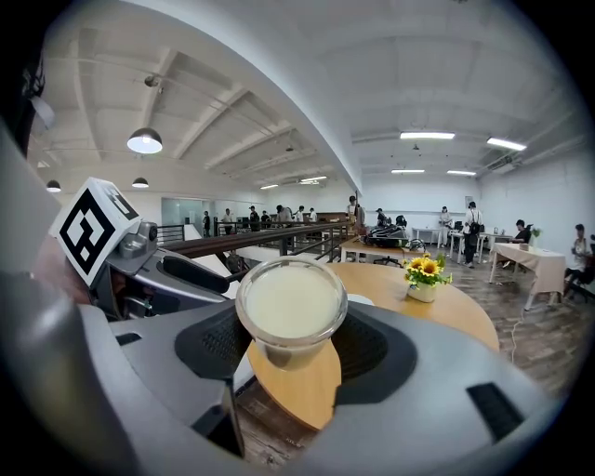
| the point at (275, 128) camera range (meters) | 3.36 |
| the point at (213, 232) observed depth (meters) | 6.06 |
| point-to-point distance the point at (406, 128)–the point at (335, 227) (meters) | 3.65 |
| camera distance difference the point at (406, 128) vs the point at (335, 227) (meters) | 0.42 |
